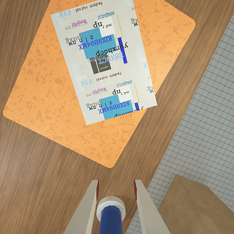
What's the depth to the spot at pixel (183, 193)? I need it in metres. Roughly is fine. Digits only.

1.16

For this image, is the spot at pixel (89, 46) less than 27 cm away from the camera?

Nope

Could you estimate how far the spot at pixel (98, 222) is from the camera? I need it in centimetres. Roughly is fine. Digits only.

47

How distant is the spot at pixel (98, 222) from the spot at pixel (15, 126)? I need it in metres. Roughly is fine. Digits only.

0.40

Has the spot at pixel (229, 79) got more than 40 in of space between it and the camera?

Yep

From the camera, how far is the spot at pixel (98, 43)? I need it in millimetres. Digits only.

377

